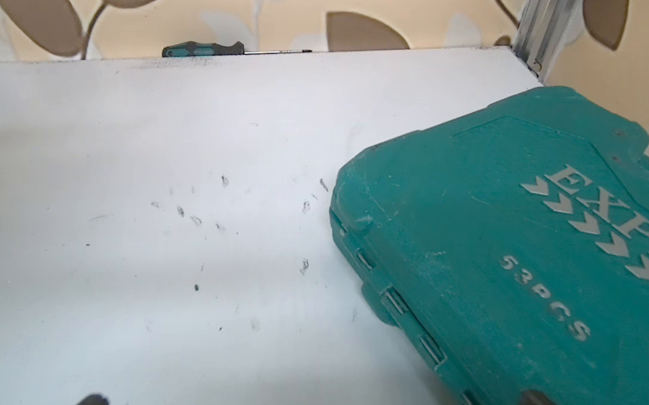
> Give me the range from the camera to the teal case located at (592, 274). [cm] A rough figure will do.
The camera is 18 centimetres from the teal case located at (592, 274).
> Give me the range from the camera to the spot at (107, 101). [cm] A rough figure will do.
The camera is 36 centimetres from the spot at (107, 101).
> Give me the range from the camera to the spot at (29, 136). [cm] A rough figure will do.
The camera is 31 centimetres from the spot at (29, 136).
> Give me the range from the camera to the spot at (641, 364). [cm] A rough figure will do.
The camera is 15 centimetres from the spot at (641, 364).
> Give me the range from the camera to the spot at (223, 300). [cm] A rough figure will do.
The camera is 22 centimetres from the spot at (223, 300).
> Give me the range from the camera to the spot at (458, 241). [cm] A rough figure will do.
The camera is 19 centimetres from the spot at (458, 241).
